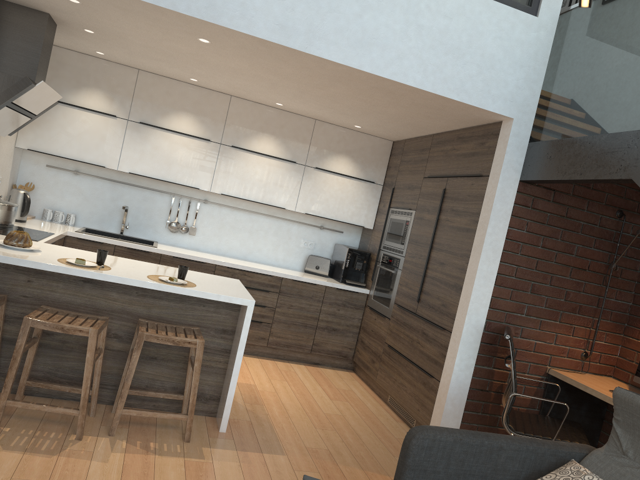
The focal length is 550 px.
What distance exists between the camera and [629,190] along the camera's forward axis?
4110 millimetres

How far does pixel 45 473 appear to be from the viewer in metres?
2.57

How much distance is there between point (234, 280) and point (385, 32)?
2.00m

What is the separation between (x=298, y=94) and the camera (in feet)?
15.1

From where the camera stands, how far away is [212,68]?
4.37 meters

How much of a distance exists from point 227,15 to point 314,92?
128 cm

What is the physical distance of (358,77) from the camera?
3.65m

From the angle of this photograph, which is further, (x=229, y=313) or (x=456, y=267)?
(x=456, y=267)

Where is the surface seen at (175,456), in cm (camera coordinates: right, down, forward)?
(-79, 118, 301)

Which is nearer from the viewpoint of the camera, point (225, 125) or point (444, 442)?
point (444, 442)

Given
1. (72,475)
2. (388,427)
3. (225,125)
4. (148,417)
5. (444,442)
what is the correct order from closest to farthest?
(444,442), (72,475), (148,417), (388,427), (225,125)

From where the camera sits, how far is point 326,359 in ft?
18.3

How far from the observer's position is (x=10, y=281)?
3.26 meters

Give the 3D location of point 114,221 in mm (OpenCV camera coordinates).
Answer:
(-2013, -181, 5433)

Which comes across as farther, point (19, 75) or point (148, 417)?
point (19, 75)

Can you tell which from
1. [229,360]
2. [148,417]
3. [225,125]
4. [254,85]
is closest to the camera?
[148,417]

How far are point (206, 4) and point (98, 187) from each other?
2768 mm

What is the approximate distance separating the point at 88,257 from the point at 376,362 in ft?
8.81

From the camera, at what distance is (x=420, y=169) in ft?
16.5

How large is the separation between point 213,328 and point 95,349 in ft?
2.72

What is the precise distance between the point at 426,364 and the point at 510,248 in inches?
42.7

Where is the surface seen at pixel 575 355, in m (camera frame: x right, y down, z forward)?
(1.90, 0.86, 4.12)

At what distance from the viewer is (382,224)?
5607mm
